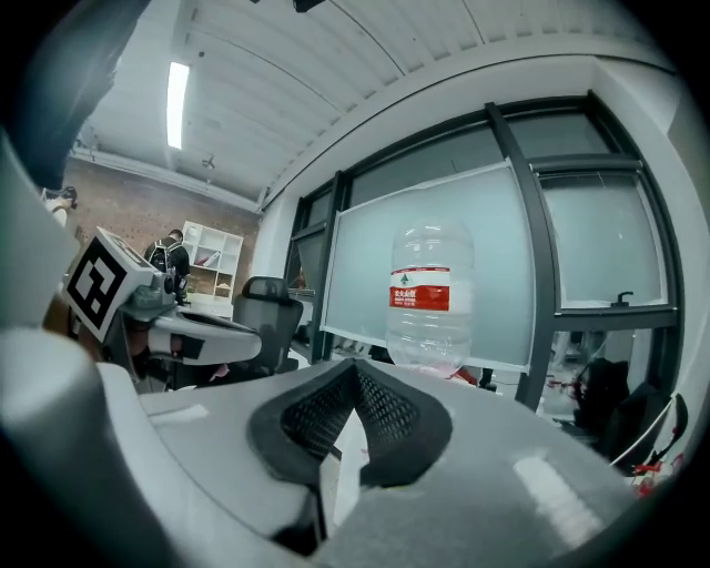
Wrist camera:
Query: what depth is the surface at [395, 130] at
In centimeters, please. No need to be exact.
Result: Approximately 119 cm
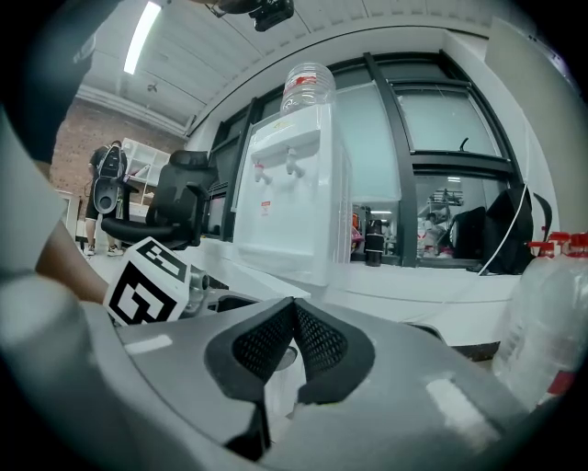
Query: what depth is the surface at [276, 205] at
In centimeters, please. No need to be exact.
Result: Approximately 36 cm
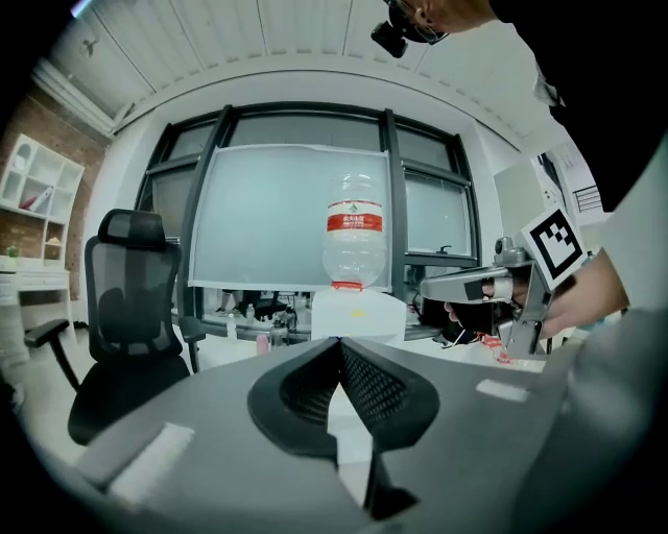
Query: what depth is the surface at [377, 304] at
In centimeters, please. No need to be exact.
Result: Approximately 46 cm
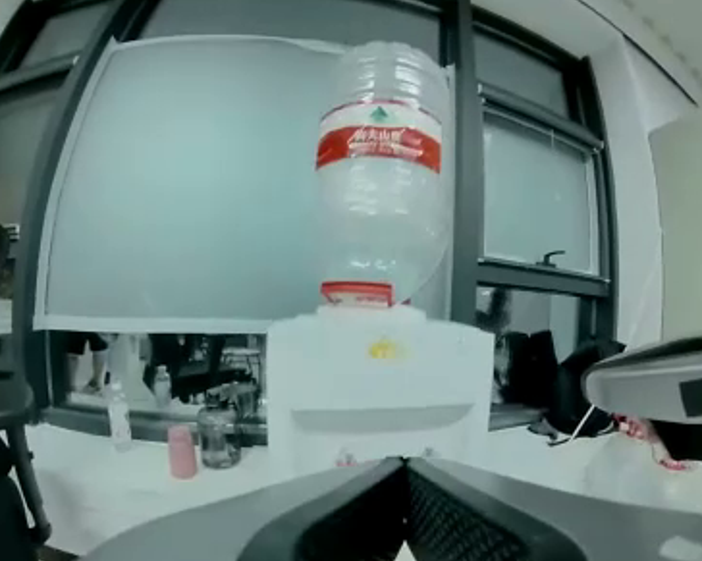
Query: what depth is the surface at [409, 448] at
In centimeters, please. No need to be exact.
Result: Approximately 36 cm
